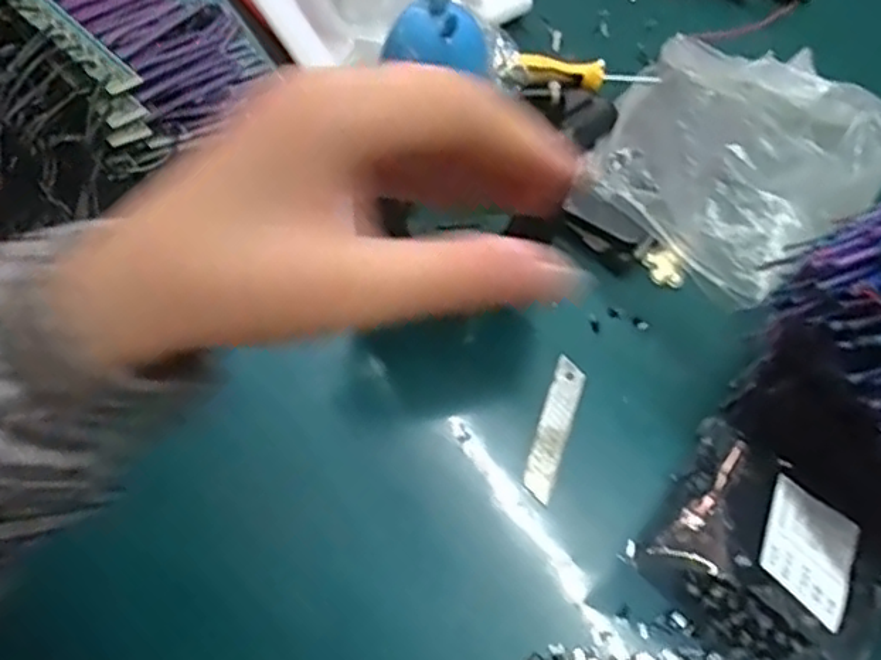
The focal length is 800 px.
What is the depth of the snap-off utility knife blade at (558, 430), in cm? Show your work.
Endpoints: (573, 362), (533, 497)
Physical size ≈ 8.7 cm
Size in pixels = √((573 − 533)² + (497 − 362)²) = 141 px
Depth = focal length × physical size ÷ size in pixels = 800 × 8.7 ÷ 141 = 49.4 cm
